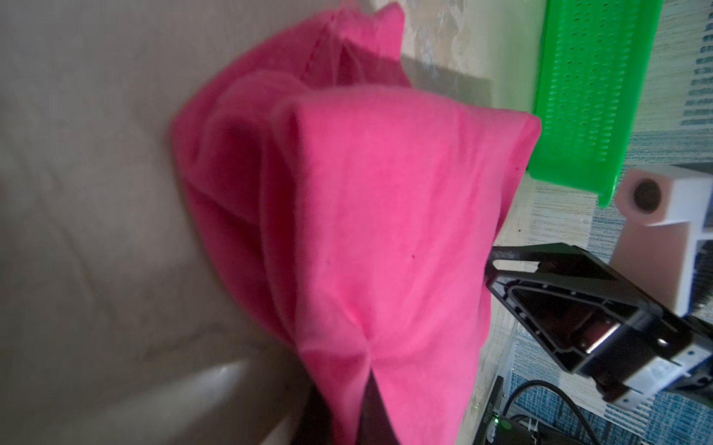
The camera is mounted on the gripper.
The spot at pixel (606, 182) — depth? 0.324m
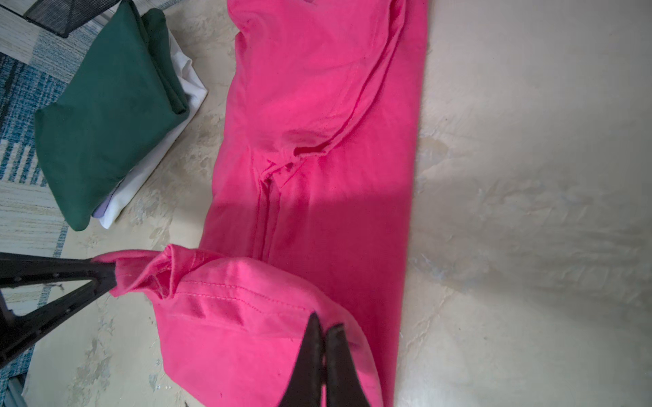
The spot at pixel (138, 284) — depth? 0.173m
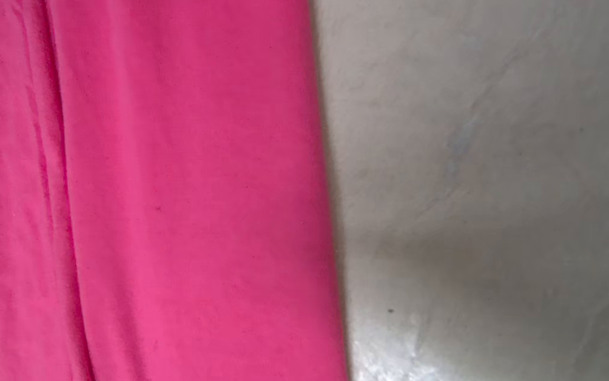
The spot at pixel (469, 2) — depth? 0.131m
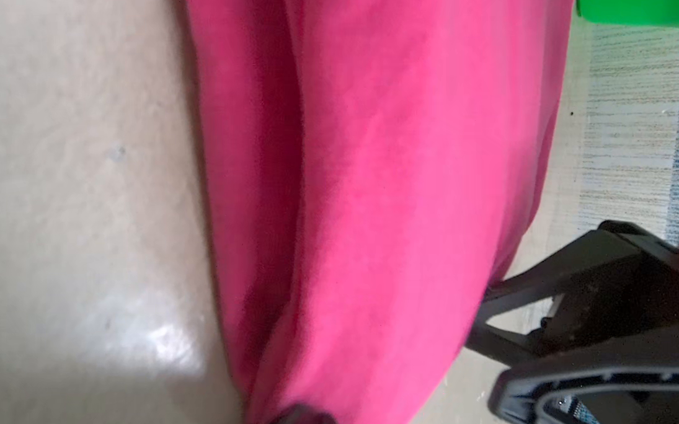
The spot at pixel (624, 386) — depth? 0.143m
